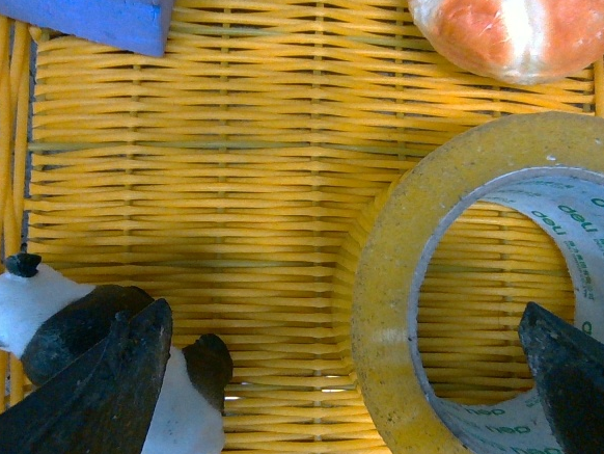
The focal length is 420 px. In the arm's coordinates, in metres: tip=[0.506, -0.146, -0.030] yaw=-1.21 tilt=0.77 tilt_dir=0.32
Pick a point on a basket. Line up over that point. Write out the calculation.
Basket: at (213, 175)
Spot straight below the gripper: (344, 317)
Gap right in the image ~ -0.042 m
Gap up in the image ~ 0.053 m
Image right, in the arm's axes = (cos(yaw), sin(yaw)) = (cos(-1.21), sin(-1.21)) = (0.353, -0.936)
Image up, in the arm's axes = (-sin(yaw), cos(yaw)) = (0.936, 0.353)
Move = gap right * image right + gap up * image up = -0.042 * (0.353, -0.936) + 0.053 * (0.936, 0.353) = (0.035, 0.058) m
Target = tip + move = (0.506, -0.146) + (0.035, 0.058) = (0.541, -0.088) m
Distance to move = sqrt(0.035**2 + 0.058**2) = 0.068 m
Lined up to begin with (within 0.02 m)? 0.068 >= 0.02, so no
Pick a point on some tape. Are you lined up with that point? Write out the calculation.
Tape: at (558, 167)
Spot straight below the gripper: (344, 317)
Gap right in the image ~ 0.057 m
Gap up in the image ~ 0.040 m
Image right, in the arm's axes = (cos(yaw), sin(yaw)) = (cos(-1.21), sin(-1.21)) = (0.353, -0.936)
Image up, in the arm's axes = (-sin(yaw), cos(yaw)) = (0.936, 0.353)
Move = gap right * image right + gap up * image up = 0.057 * (0.353, -0.936) + 0.040 * (0.936, 0.353) = (0.058, -0.039) m
Target = tip + move = (0.506, -0.146) + (0.058, -0.039) = (0.564, -0.185) m
Distance to move = sqrt(0.058**2 + (-0.039)**2) = 0.070 m
Lined up (within 0.02 m)? 0.070 >= 0.02, so no
